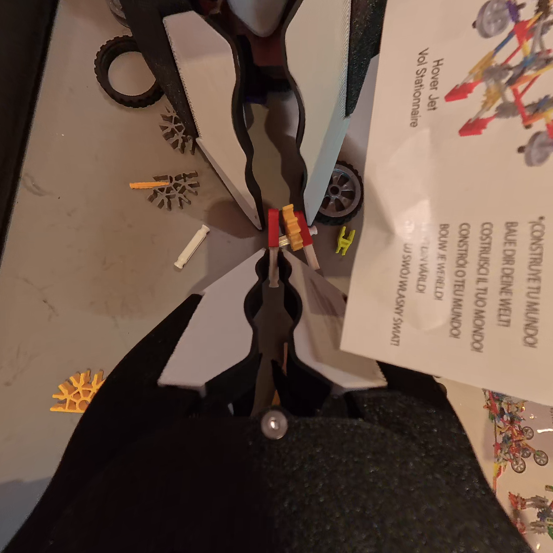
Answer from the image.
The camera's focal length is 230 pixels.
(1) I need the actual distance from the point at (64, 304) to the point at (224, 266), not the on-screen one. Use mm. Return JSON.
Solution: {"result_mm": 100}
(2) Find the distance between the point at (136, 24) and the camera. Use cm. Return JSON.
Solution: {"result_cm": 8.7}
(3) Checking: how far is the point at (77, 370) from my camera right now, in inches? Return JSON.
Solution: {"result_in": 5.6}
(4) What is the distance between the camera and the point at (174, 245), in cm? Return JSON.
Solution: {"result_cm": 15.2}
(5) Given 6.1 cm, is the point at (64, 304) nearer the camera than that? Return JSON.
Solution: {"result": false}
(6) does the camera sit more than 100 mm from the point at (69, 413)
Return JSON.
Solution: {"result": true}
